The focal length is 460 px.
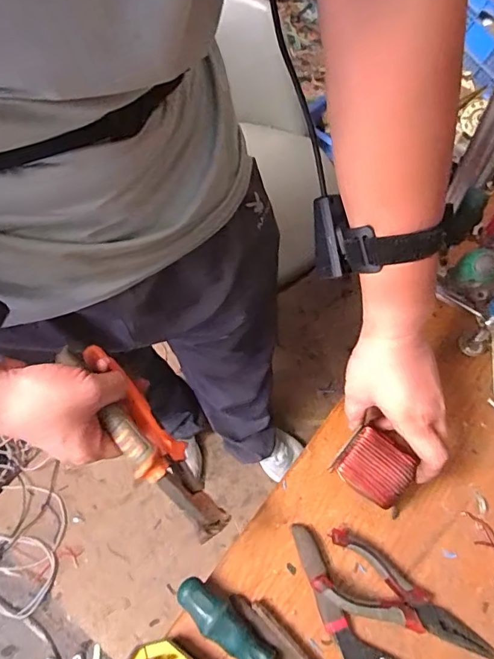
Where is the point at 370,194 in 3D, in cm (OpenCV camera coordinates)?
(8.4, -9.2, 31.3)

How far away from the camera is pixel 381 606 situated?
39.2 cm

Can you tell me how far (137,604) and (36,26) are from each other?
112.5 centimetres

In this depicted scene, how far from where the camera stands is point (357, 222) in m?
0.34

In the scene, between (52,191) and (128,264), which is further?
(128,264)

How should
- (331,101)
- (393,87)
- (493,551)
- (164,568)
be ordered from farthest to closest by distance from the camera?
(164,568), (493,551), (331,101), (393,87)

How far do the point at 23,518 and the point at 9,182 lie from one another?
1.08 meters

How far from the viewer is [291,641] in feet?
1.27

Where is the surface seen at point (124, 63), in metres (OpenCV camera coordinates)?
(-0.067, -0.147, 0.256)

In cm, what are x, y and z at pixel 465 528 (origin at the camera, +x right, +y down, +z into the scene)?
(20.9, 19.0, 43.9)

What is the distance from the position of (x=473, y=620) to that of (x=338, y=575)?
12.0cm

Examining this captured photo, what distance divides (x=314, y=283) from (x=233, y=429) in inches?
21.95

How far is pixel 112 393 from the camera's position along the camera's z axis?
0.36 meters

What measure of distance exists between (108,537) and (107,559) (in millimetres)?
48

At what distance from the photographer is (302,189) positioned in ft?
3.75

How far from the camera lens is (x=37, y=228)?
13.87 inches

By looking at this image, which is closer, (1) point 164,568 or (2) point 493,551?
(2) point 493,551

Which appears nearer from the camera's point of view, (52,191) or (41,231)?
(52,191)

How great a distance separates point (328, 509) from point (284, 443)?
0.69m

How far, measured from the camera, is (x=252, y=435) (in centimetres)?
108.1

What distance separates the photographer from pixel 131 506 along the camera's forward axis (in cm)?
115.7

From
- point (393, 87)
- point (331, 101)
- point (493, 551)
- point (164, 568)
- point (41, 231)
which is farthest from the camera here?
point (164, 568)

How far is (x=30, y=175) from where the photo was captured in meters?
0.31
